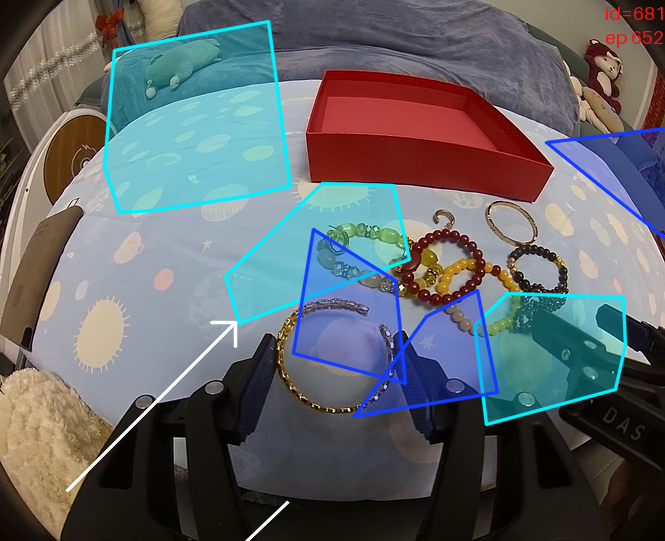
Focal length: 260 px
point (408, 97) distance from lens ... 13 inches.
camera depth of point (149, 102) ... 27 inches.
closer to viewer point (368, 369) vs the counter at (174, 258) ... Point (368, 369).
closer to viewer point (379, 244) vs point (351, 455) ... Point (351, 455).
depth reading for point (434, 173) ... 8 inches.
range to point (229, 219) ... 8 inches.
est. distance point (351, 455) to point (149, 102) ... 50 inches.
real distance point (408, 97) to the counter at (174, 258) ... 16 inches.
